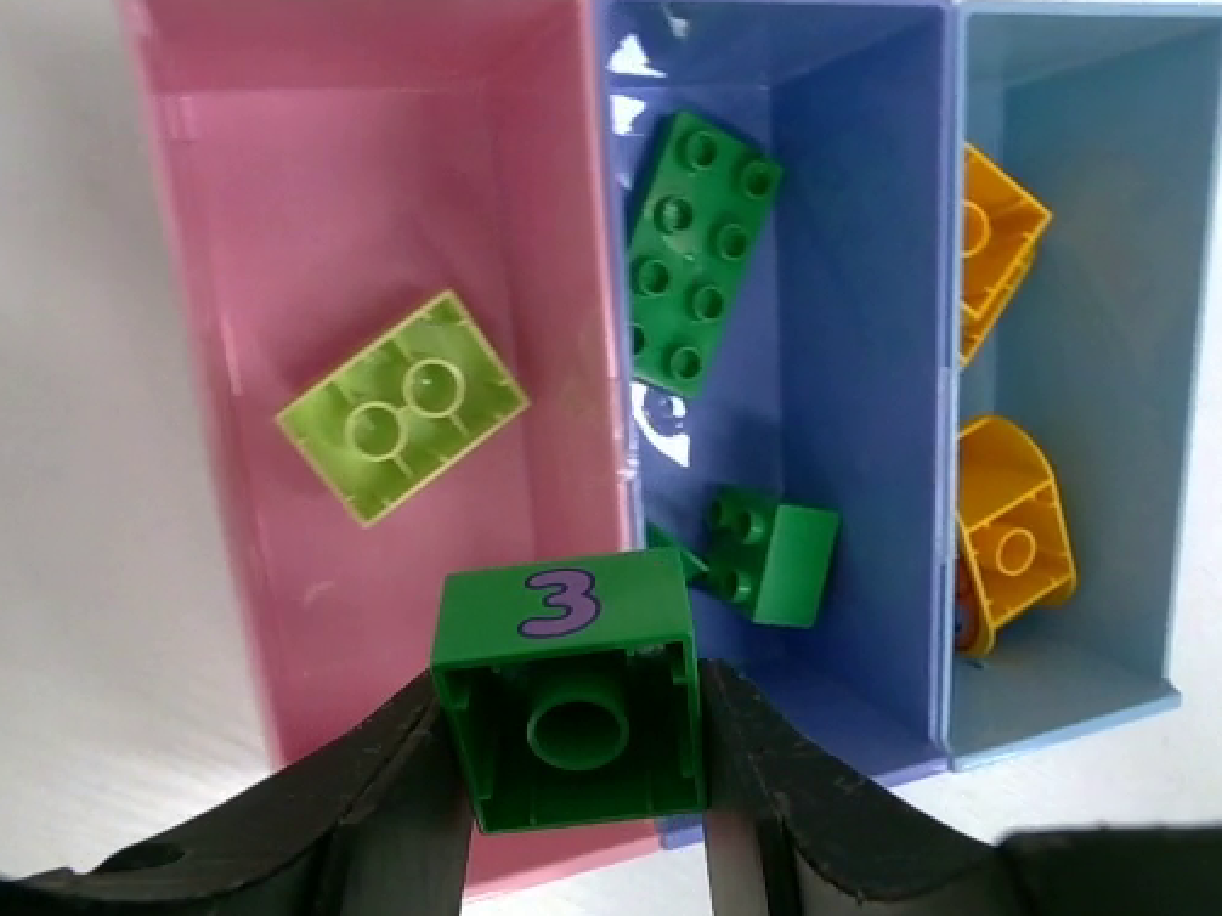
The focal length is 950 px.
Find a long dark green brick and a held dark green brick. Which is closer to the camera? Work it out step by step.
Long dark green brick: pixel (700, 246), depth ≈ 23.7 cm
Held dark green brick: pixel (567, 708), depth ≈ 13.1 cm
Depths: 13.1 < 23.7
Closer to the camera: held dark green brick
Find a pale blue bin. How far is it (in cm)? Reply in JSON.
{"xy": [1138, 295], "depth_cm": 23.7}
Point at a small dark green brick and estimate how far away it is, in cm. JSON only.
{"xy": [768, 557], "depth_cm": 24.4}
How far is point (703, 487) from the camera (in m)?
0.265
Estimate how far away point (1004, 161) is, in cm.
26.9
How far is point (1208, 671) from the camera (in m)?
0.361
